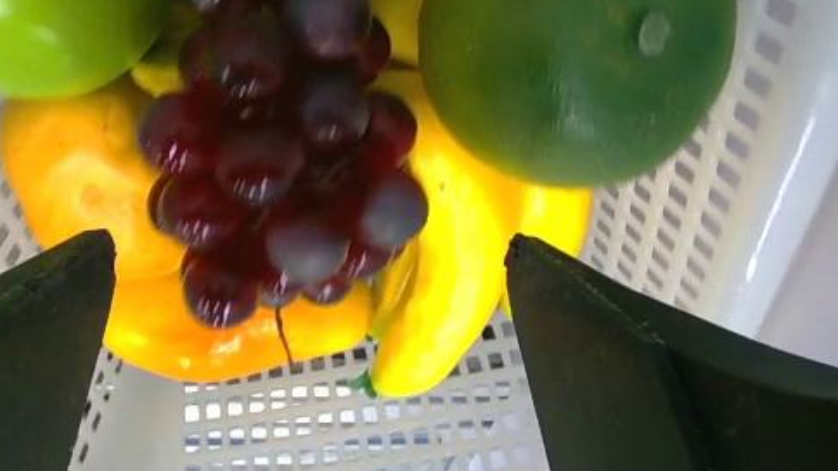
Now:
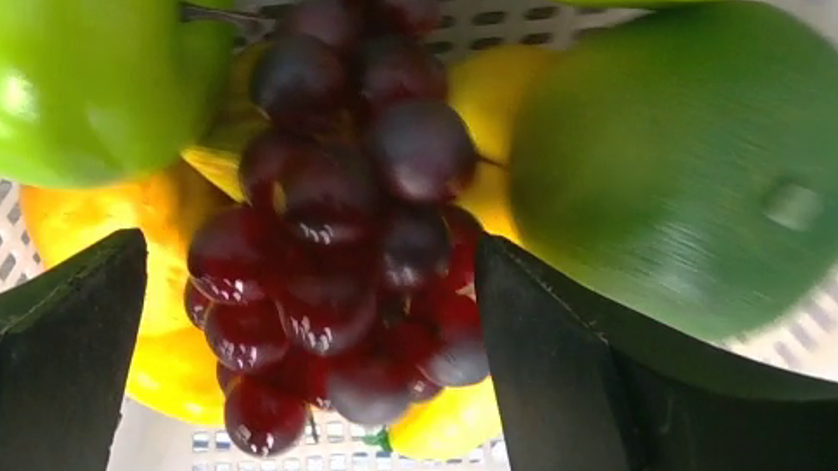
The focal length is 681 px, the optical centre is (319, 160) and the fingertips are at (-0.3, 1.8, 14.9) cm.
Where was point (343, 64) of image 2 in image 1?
out of view
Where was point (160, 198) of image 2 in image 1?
[119, 123]
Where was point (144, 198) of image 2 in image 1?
[105, 124]
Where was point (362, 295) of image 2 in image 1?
[290, 151]
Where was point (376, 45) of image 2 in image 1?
out of view
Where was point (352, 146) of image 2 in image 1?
[271, 21]
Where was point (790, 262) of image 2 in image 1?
[666, 88]
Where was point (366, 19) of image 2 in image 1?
out of view
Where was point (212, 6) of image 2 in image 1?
out of view
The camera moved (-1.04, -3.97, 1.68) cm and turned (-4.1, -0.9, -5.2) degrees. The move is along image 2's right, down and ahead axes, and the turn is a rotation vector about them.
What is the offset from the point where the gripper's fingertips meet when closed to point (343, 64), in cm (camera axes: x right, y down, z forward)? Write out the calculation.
Match in image 1: out of view, so can't triangulate
Depth by eye: about 14.2 cm
Right of the camera = (x - centre x) * depth / focal length = (343 - 319) * 14.2 / 681 = 0.5 cm
Down from the camera = (y - centre y) * depth / focal length = (64 - 160) * 14.2 / 681 = -2.0 cm
Offset = (right, down, depth) - fingertips = (0.5, -2.0, 14.2) - (-0.3, 1.8, 14.9) = (0.8, -3.8, -0.7) cm
Between the fingers? no
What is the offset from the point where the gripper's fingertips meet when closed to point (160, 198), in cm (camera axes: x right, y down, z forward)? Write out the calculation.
Match in image 1: (119, 123)
Lens distortion: small
Without the rotation = (119, 123) rotated by (4.1, 0.9, 5.2) degrees = (136, 57)
Shift in y = 57 - 198 = -141 px
Pixels from centre = 57 - 160 = -103 px
Depth = (focal length * move down - pixels from centre * move ahead) / shift = (681 * (-3.97) - (-103) * 1.68) / (-141) = (-2703.57 - (-173.04)) / (-141) = -2530.53 / (-141) = 17.9 cm
Right of the camera = (x - centre x) * depth / focal length = (160 - 319) * 17.9 / 681 = -4.2 cm
Down from the camera = (y - centre y) * depth / focal length = (198 - 160) * 17.9 / 681 = 1.0 cm
Offset = (right, down, depth) - fingertips = (-4.2, 1.0, 17.9) - (-0.3, 1.8, 14.9) = (-3.9, -0.8, 3.0) cm
Between the fingers? no
